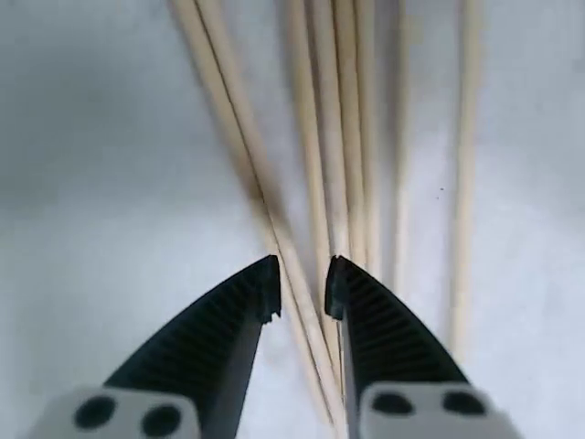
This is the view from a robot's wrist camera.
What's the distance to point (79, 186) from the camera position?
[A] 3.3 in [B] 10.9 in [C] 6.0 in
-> C
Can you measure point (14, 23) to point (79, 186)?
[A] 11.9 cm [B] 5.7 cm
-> B
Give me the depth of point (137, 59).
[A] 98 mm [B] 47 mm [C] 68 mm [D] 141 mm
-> D
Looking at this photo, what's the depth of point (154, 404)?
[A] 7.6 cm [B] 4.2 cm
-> A
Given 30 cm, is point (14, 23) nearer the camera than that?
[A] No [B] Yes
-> B
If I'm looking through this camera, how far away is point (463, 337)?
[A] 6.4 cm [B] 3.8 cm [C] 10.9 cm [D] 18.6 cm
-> D
